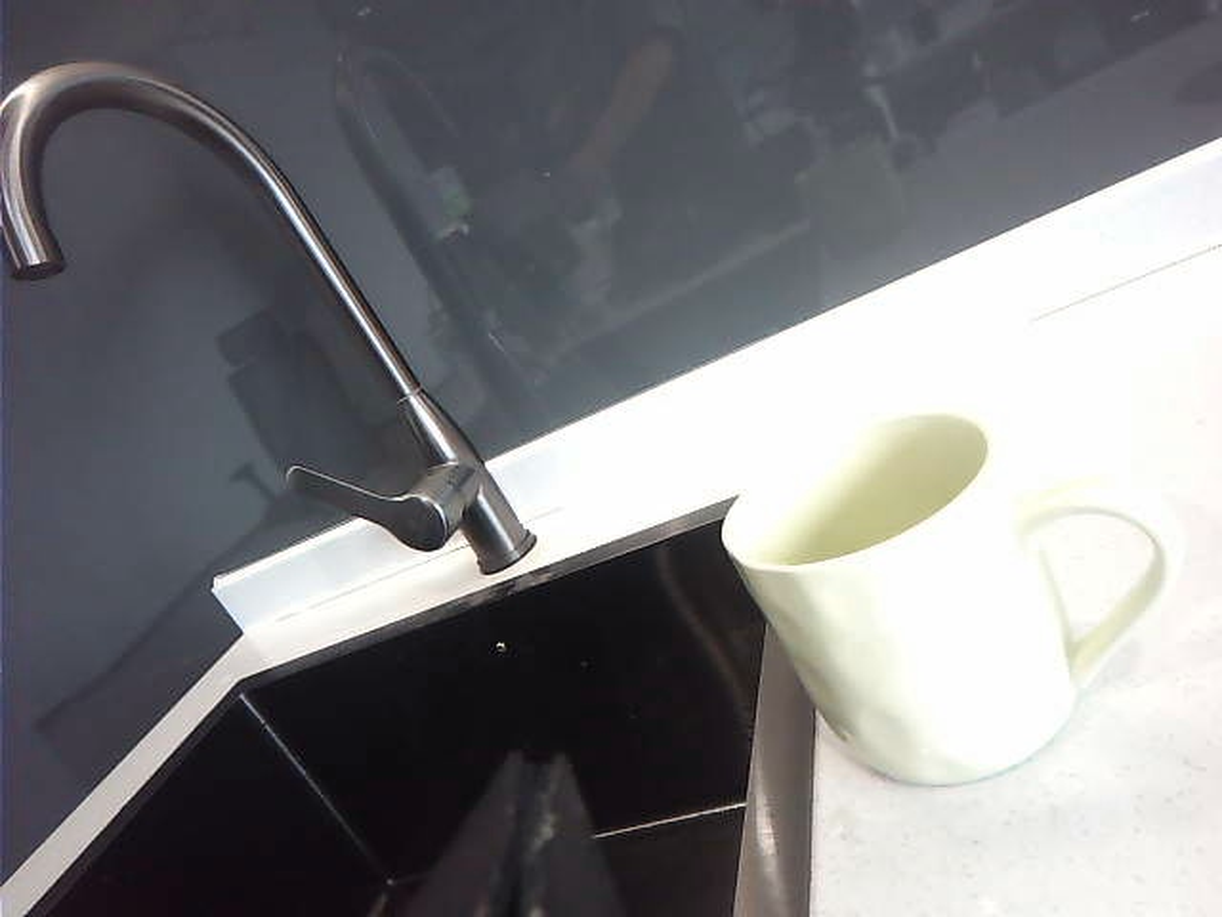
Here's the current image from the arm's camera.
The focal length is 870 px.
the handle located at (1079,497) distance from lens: 23.5 cm.
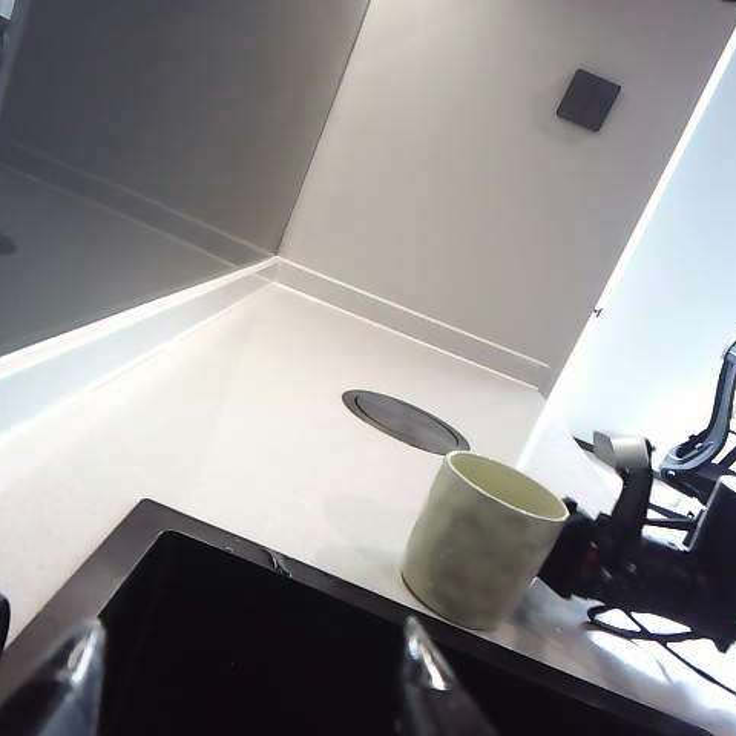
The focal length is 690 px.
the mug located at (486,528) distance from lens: 44.4 cm.
